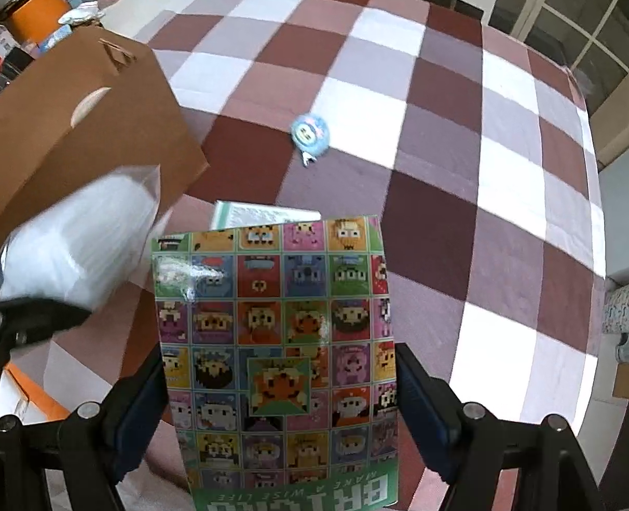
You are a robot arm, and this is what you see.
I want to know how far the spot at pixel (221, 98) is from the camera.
about 33.7 cm
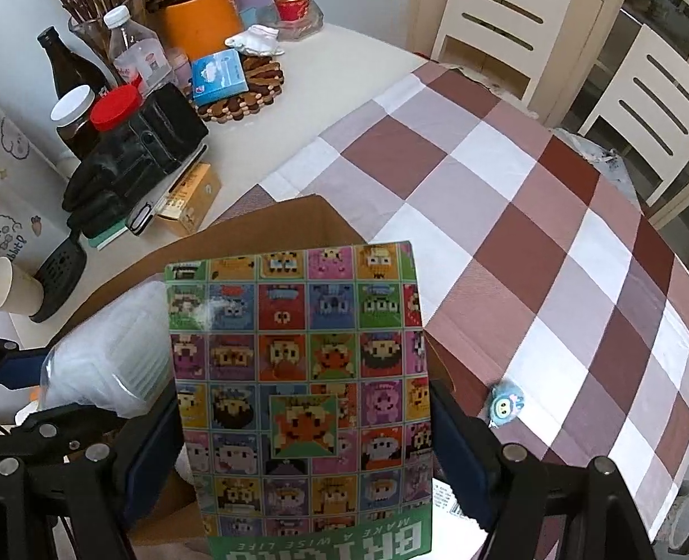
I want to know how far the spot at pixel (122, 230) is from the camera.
about 38.3 cm
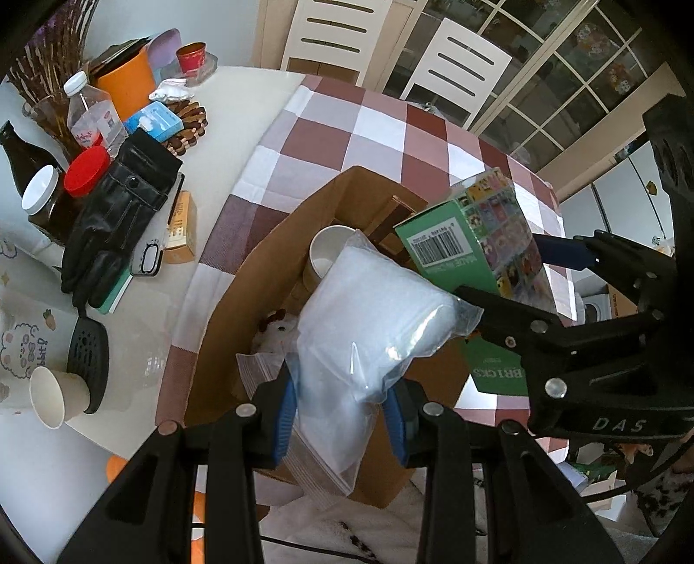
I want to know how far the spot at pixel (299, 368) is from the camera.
about 11.4 cm
